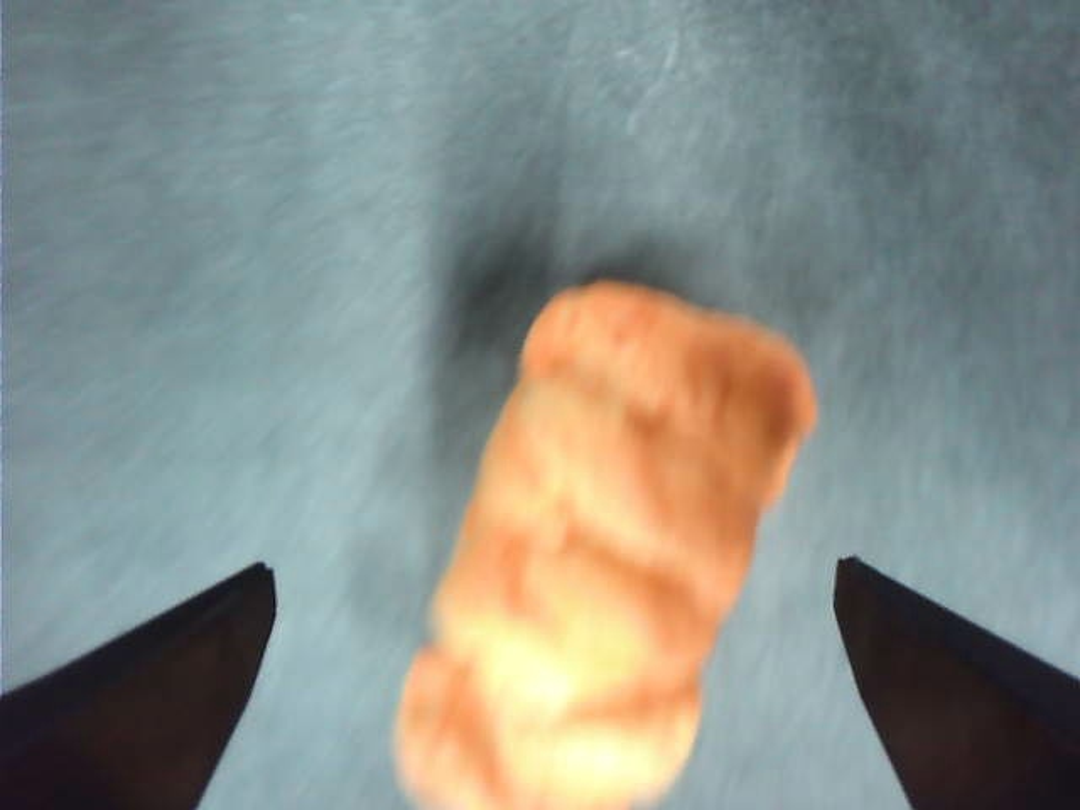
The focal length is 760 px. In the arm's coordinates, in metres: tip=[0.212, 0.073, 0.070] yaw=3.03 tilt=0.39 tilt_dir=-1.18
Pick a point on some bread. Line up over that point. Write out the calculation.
Bread: pixel (653, 422)
Going straight down, the gripper lands at: (559, 585)
Error right in the image ≈ 0.015 m
Error up in the image ≈ 0.027 m
Image right, in the arm's axes = (cos(yaw), sin(yaw)) = (cos(3.03), sin(3.03)) = (-0.994, 0.111)
Image up, in the arm's axes = (-sin(yaw), cos(yaw)) = (-0.111, -0.994)
Move = error right * image right + error up * image up = 0.015 * (-0.994, 0.111) + 0.027 * (-0.111, -0.994) = (-0.018, -0.025) m
Goal = tip + move = (0.212, 0.073) + (-0.018, -0.025) = (0.194, 0.048) m
Length of the move = sqrt((-0.018)^2 + (-0.025)^2) = 0.031 m
Lined up already (within 0.02 m)? 0.031 >= 0.02, so no
